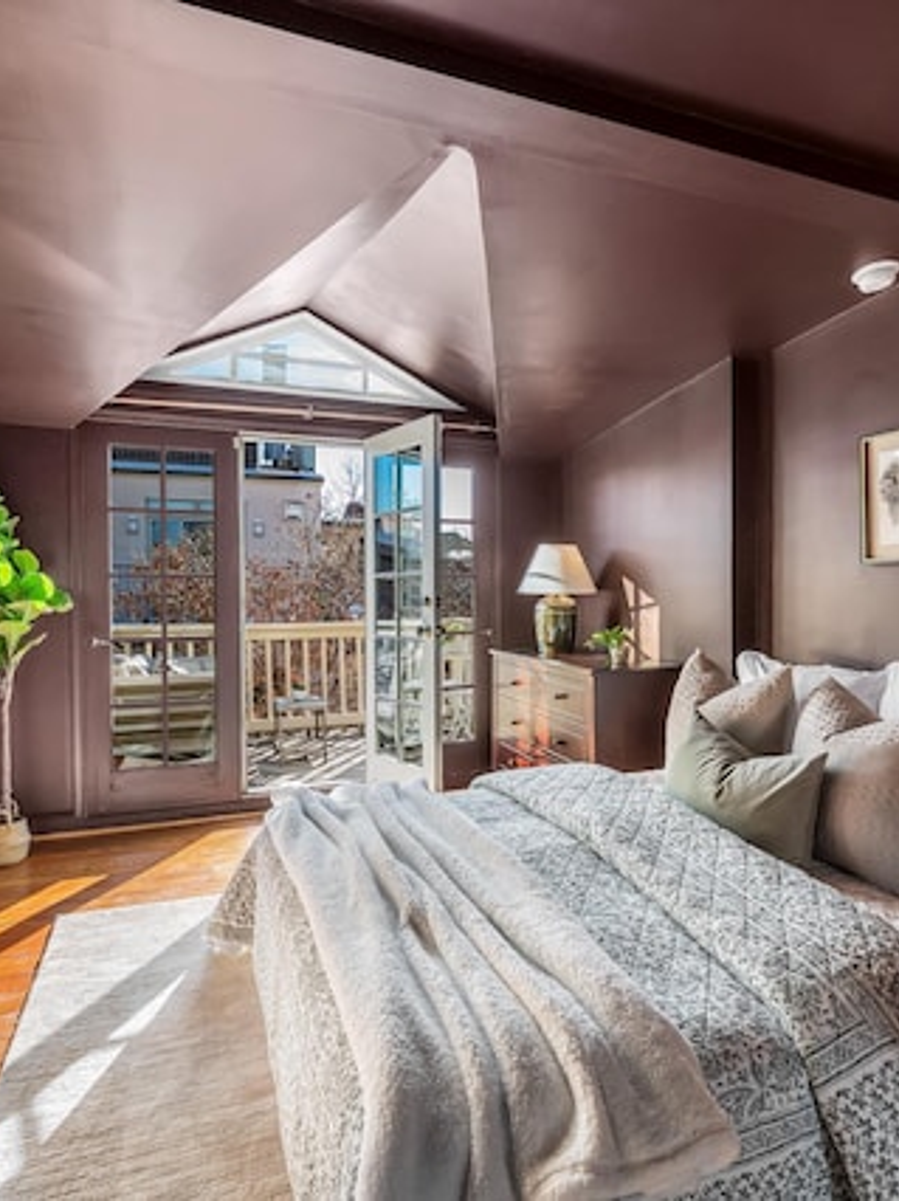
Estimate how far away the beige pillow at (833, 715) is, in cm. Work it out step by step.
Opposite edges: (790, 750), (869, 707)
True size ≈ 24.5 cm
Size in pixels = √((869 − 790)² + (750 − 707)²) = 90 px
Focal length ≈ 780 px
Depth = focal length × true size / size in pixels = 780 × 24.5 / 90 = 212.3 cm
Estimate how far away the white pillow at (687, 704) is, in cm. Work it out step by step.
Opposite edges: (728, 675), (664, 754)
True size ≈ 32.8 cm
Size in pixels = √((728 − 664)² + (754 − 675)²) = 102 px
Depth = focal length × true size / size in pixels = 780 × 32.8 / 102 = 250.8 cm
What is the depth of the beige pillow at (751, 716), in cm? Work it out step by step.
Opposite edges: (697, 709), (791, 709)
True size ≈ 27.9 cm
Size in pixels = 791 − 697 = 94 px
Depth = focal length × true size / size in pixels = 780 × 27.9 / 94 = 231.5 cm
